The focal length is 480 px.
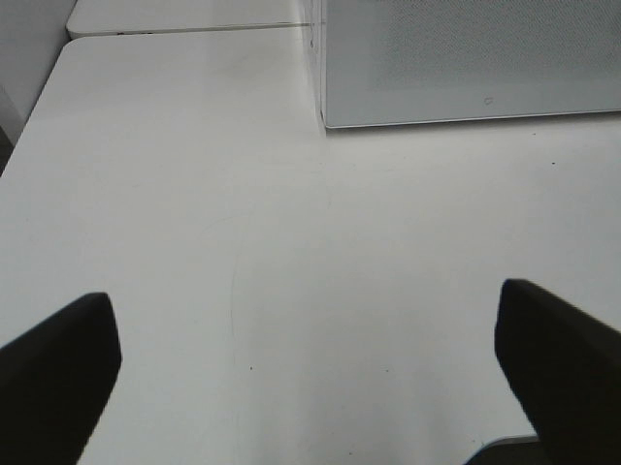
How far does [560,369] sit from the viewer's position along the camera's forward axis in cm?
9.7

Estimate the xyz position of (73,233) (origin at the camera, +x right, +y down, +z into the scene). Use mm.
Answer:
(-224, 22, 460)

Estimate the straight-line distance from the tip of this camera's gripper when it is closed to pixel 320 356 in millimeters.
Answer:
264

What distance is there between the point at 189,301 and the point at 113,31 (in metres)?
0.489

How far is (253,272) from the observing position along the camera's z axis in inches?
16.74

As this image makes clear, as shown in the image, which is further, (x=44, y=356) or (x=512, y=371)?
(x=512, y=371)

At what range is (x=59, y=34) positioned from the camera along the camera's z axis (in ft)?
2.258

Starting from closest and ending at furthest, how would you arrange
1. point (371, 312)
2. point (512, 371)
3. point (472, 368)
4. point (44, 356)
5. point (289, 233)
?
point (44, 356), point (512, 371), point (472, 368), point (371, 312), point (289, 233)

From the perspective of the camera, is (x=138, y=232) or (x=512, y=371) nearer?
(x=512, y=371)

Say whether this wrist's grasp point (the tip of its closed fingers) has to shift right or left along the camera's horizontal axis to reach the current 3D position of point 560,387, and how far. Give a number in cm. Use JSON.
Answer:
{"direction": "right", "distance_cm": 5.1}

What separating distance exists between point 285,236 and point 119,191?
0.605 ft

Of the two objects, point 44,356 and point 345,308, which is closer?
point 44,356

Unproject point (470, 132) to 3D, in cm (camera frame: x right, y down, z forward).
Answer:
(18.0, -8.9, 53.7)

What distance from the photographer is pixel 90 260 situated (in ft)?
1.439

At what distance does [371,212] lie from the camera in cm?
46.6

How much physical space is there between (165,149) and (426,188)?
28.7 cm

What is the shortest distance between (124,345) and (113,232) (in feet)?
0.398

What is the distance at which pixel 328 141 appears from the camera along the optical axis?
536mm

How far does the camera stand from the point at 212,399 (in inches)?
13.91

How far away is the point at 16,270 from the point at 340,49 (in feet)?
1.169

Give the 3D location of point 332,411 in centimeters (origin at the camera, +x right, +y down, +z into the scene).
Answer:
(1.7, 14.4, 34.6)

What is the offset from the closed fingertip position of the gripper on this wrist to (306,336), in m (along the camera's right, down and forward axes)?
(-0.002, 0.069, 0.263)

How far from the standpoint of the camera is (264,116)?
56.8 centimetres

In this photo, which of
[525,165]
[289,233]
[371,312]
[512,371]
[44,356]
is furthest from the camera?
[525,165]

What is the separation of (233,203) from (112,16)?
1.454 ft

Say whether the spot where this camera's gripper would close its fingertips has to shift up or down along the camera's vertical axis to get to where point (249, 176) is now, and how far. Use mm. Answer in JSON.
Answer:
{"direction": "up", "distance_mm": 68}

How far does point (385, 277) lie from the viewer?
41.7cm
